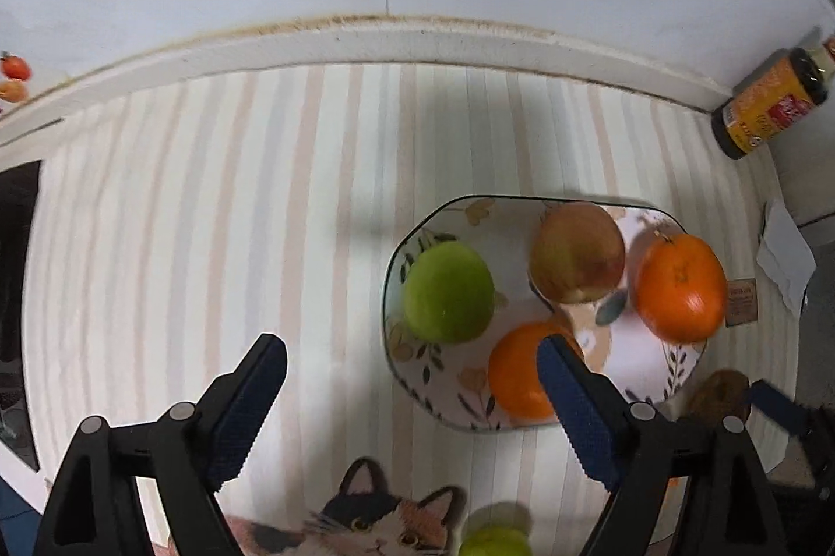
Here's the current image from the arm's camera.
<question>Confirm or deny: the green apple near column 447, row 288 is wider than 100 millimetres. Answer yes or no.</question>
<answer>no</answer>
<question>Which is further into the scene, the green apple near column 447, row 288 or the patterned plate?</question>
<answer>the patterned plate</answer>
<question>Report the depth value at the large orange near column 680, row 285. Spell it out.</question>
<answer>one hundred eighty-eight millimetres</answer>
